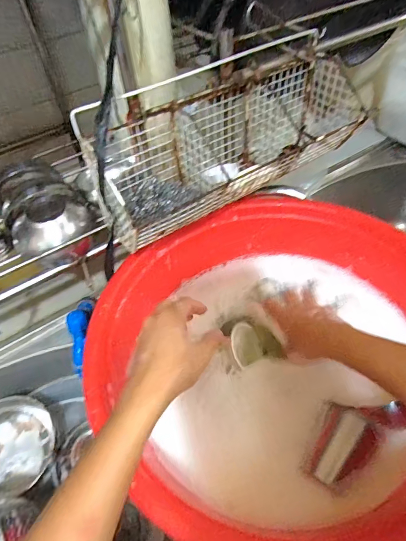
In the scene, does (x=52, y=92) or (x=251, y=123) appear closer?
(x=251, y=123)

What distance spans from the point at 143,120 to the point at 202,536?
0.42 meters

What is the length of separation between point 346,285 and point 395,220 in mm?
552

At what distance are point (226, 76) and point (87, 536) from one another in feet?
1.63

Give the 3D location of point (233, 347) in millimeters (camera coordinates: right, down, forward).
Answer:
(41, 103, 495)

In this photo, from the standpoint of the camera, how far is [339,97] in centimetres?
52.8

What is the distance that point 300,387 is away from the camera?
0.47 m

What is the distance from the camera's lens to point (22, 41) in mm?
678

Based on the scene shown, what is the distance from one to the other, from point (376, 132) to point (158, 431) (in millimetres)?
904

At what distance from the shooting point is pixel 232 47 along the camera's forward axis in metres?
0.45

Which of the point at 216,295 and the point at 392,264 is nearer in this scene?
the point at 392,264

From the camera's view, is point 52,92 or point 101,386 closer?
point 101,386

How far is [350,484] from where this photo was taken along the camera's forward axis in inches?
15.31

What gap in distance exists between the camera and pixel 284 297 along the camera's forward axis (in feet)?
1.79

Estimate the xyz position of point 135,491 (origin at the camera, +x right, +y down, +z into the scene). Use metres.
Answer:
(-0.057, 0.188, 0.314)

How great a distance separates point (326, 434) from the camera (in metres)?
0.42

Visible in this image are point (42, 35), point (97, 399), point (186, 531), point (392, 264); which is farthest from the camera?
point (42, 35)

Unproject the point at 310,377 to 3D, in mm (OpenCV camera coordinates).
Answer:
(140, 140, 479)

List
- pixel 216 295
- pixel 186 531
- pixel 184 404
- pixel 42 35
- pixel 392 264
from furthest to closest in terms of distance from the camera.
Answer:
pixel 42 35 > pixel 216 295 > pixel 392 264 > pixel 184 404 > pixel 186 531

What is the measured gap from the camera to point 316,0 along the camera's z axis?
0.51 metres

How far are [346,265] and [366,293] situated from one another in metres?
0.05

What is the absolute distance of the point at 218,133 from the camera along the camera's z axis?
1.708ft

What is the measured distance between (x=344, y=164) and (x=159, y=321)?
0.72 meters
